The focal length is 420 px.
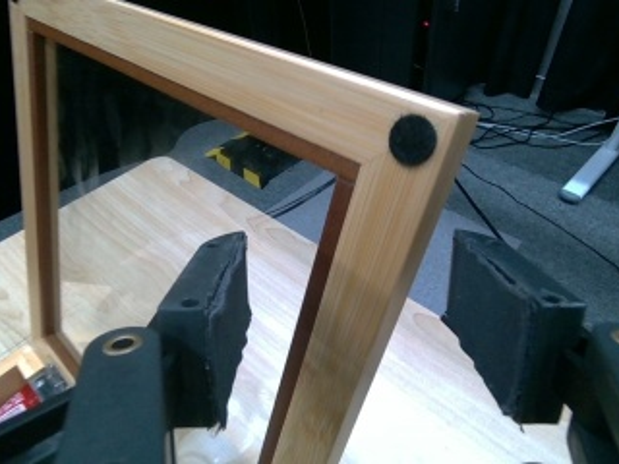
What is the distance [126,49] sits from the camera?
153 millimetres

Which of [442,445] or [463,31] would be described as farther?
[463,31]

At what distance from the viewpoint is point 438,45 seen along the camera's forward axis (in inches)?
55.42

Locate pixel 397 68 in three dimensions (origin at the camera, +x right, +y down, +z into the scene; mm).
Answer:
(300, -556, 1426)

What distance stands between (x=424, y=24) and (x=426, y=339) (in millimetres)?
1298

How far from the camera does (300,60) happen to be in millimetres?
108

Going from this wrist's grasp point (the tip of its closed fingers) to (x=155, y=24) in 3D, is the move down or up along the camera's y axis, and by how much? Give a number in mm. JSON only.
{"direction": "up", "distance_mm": 76}

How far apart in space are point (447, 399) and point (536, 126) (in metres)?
1.71

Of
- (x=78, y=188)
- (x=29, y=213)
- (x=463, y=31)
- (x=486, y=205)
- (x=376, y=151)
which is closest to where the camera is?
(x=376, y=151)

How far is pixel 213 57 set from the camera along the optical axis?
125mm

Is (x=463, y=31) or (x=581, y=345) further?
(x=463, y=31)

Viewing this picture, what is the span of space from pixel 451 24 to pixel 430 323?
1360mm

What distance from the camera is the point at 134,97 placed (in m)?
0.17

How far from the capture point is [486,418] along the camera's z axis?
308mm

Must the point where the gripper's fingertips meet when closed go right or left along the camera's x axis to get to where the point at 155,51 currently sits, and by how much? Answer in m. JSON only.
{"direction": "left", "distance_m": 0.062}

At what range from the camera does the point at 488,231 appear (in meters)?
1.33

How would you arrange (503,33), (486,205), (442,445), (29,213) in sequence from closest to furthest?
(29,213) → (442,445) → (486,205) → (503,33)

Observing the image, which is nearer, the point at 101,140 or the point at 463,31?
the point at 101,140

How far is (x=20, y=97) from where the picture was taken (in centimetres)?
21.7

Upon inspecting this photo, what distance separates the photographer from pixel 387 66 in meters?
1.43

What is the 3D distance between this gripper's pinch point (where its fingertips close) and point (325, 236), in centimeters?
0.7

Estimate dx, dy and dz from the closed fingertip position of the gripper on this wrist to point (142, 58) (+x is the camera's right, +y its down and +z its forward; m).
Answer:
(-0.069, -0.068, 0.036)

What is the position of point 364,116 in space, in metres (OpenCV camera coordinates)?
(0.013, -0.027, 0.098)

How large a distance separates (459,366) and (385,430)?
0.267ft

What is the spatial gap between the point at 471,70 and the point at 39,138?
1904 millimetres

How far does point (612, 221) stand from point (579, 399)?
156.2 cm

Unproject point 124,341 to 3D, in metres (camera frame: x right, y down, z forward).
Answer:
(-0.029, 0.017, 0.067)
